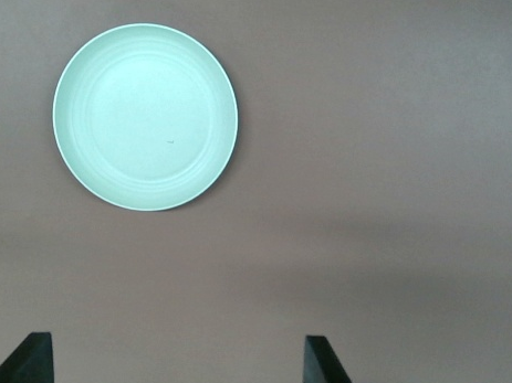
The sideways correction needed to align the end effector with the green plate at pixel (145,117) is 0.068 meters left.
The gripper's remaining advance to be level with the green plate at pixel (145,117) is 0.396 meters.
